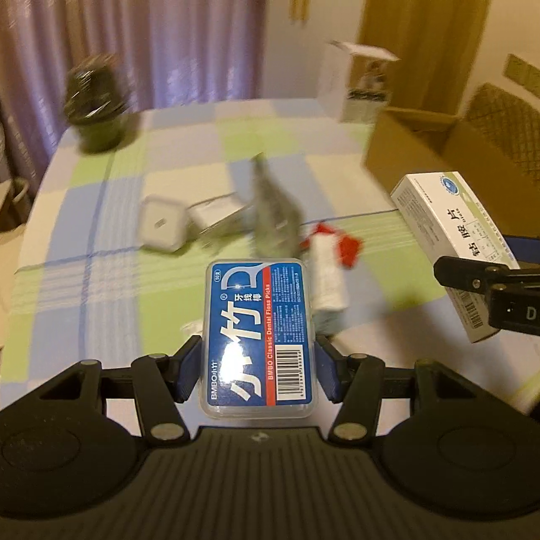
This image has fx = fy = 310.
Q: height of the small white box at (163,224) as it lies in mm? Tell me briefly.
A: Its top is 50 mm up.
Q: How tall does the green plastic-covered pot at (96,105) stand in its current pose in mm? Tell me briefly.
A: It's 180 mm tall.
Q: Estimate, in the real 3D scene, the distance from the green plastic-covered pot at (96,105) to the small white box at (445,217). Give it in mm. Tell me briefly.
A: Somewhere around 560 mm.
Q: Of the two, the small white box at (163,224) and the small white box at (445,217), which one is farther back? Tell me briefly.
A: Probably the small white box at (163,224).
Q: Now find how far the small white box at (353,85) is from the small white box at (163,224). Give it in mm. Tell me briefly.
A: Just about 532 mm.
